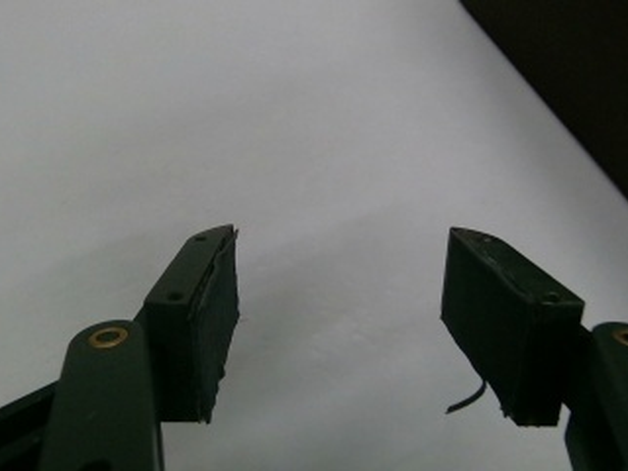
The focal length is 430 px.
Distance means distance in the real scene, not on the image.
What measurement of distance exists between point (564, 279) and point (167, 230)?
0.436 feet

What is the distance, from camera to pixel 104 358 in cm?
6.1

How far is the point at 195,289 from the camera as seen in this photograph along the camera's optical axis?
0.240 feet

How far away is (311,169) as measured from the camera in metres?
0.149

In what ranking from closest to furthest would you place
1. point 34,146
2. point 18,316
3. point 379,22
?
point 18,316
point 34,146
point 379,22

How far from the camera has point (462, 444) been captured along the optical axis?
0.401 feet

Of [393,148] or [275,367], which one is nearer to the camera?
[275,367]

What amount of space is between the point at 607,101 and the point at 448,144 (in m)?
0.054

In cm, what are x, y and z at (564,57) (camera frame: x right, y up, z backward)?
(9.1, 6.5, -15.6)

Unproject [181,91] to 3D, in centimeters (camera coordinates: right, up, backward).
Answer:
(-4.9, 5.3, -15.5)

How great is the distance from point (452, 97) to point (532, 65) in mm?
34

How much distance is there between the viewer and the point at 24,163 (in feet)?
0.454

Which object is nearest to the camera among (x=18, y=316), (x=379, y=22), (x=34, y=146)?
(x=18, y=316)

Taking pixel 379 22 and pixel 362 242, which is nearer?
pixel 362 242

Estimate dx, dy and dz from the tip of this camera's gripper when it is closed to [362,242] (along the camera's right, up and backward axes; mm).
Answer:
(8, 4, -29)

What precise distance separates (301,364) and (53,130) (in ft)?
0.379

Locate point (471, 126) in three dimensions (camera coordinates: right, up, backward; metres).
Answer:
(0.061, 0.042, -0.164)

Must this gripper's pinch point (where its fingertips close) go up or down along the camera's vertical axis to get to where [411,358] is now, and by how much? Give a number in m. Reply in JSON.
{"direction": "down", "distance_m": 0.031}

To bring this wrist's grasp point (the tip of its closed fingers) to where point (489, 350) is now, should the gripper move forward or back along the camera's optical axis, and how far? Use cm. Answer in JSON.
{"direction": "back", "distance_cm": 3.3}

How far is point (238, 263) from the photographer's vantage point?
0.440 feet

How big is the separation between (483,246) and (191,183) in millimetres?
96

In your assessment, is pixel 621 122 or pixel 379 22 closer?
pixel 621 122

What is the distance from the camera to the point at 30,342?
0.390 ft

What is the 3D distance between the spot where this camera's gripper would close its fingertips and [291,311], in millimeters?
29

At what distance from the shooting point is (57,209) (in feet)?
0.440

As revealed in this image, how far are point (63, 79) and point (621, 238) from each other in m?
0.209

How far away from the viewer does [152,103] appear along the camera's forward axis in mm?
152
